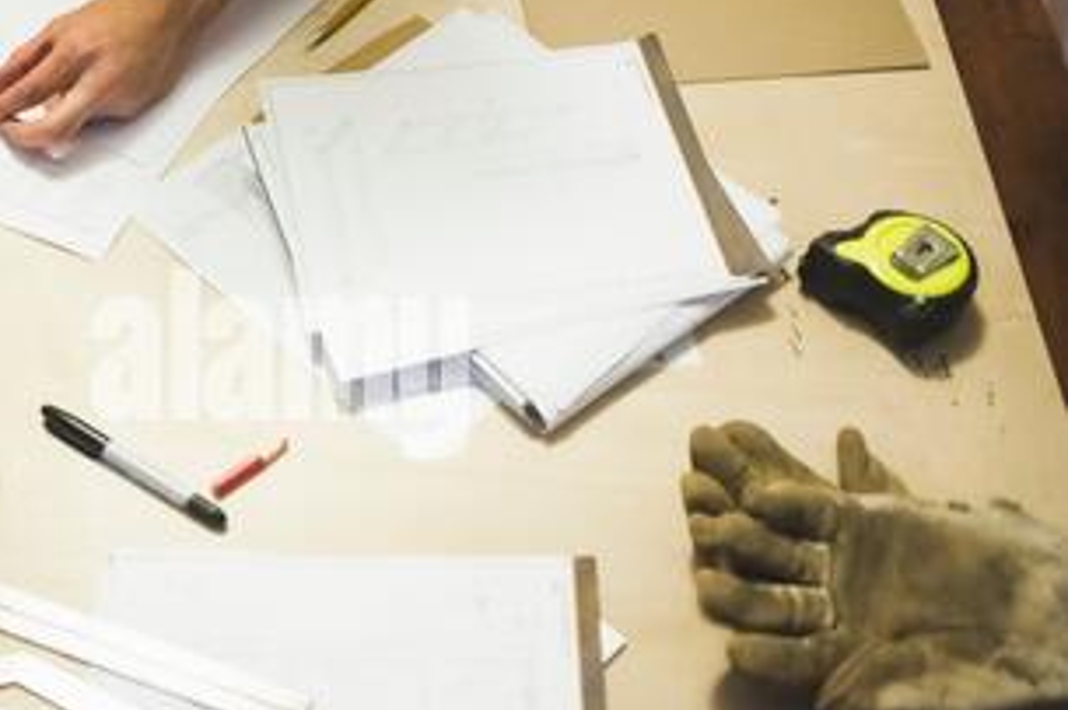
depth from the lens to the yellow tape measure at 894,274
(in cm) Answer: ~120.0 cm
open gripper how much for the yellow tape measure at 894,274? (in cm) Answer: ~7.5 cm
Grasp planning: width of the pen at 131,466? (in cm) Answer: ~1.2 cm
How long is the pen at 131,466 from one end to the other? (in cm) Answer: ~12.2 cm
